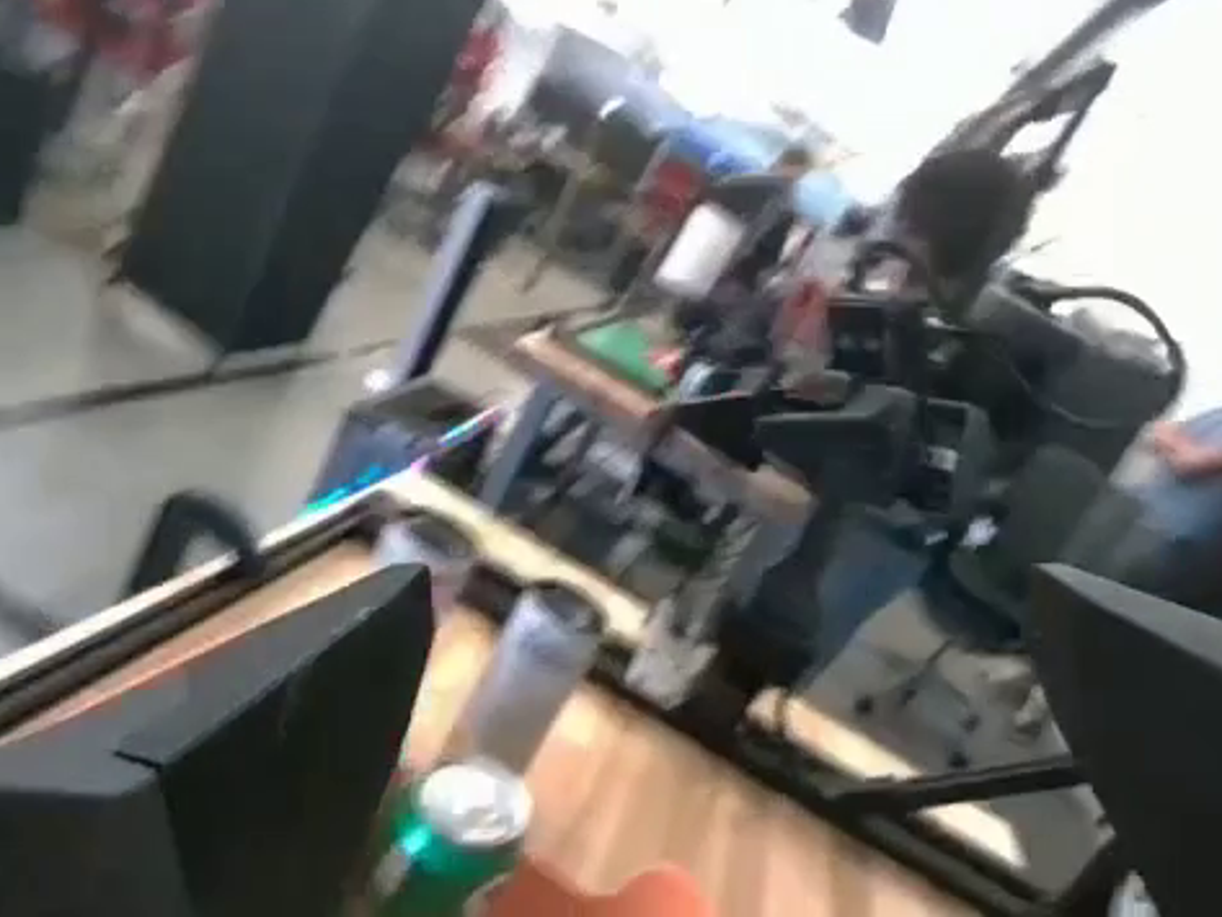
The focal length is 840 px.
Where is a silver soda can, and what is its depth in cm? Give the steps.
Position in the image: (541, 662)
Edge pixels: (489, 662), (567, 702)
Apparent size = √((567 - 489)² + (702 - 662)²) = 88 px
Physical size ≈ 5.4 cm
Distance from the camera = focal length · physical size / apparent size = 840 · 5.4 / 88 = 51.5 cm
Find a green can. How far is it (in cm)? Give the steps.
Position in the image: (461, 814)
Edge pixels: (386, 838), (523, 838)
Apparent size = 523 - 386 = 137 px
Physical size ≈ 6.0 cm
Distance from the camera = focal length · physical size / apparent size = 840 · 6.0 / 137 = 36.8 cm
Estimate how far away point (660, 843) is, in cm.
60.9
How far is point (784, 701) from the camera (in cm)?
76.2
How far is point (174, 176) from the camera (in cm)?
288.8
